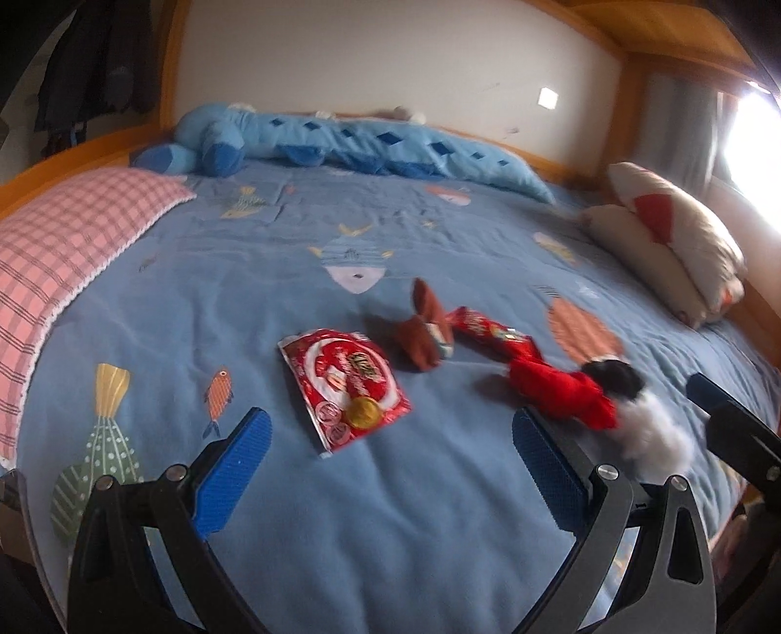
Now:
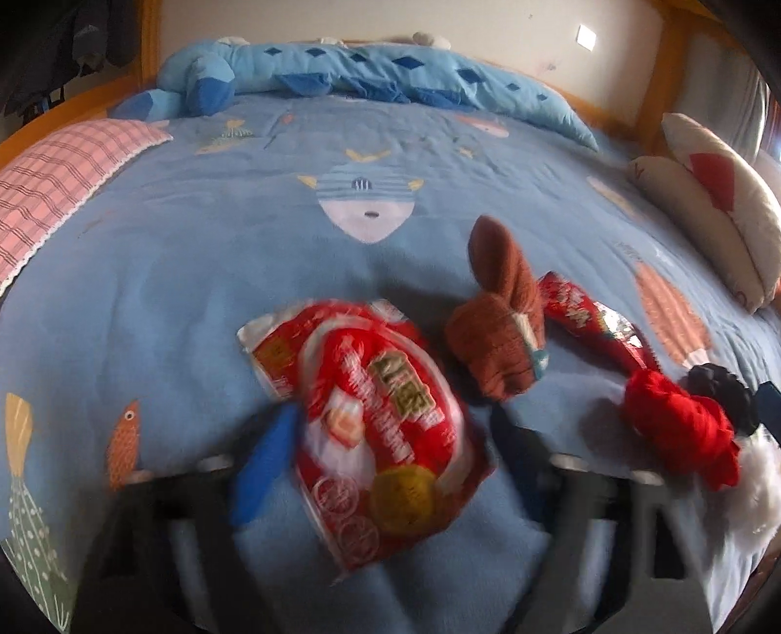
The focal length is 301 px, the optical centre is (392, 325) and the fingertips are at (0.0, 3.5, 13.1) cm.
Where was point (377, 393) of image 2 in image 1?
[352, 368]
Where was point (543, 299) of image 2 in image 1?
[452, 320]
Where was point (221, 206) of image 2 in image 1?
[256, 262]
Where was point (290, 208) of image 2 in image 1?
[306, 269]
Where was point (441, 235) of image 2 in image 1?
[400, 289]
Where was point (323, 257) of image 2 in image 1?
[331, 299]
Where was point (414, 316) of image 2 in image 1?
[382, 331]
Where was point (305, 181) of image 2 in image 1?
[313, 251]
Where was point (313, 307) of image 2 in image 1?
[320, 331]
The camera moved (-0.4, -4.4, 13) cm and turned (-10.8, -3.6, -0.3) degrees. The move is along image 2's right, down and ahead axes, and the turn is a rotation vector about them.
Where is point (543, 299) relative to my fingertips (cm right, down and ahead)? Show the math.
In image 1: (452, 320)
Lens distortion: too large to triangulate
Depth ≈ 15.4 cm
Right of the camera ≈ 8.5 cm
Down from the camera ≈ -1.5 cm
From the fingertips = (right, down, depth) - fingertips = (8.5, -1.5, 15.4) - (0.0, 3.5, 13.1) = (8.5, -5.0, 2.3) cm
Between the fingers? no
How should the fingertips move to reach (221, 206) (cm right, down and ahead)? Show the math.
In image 1: (256, 262)
Lens distortion: too large to triangulate
Depth ≈ 21.3 cm
Right of the camera ≈ -14.7 cm
Down from the camera ≈ -10.3 cm
From the fingertips = (right, down, depth) - fingertips = (-14.7, -10.3, 21.3) - (0.0, 3.5, 13.1) = (-14.7, -13.8, 8.2) cm
Between the fingers? no
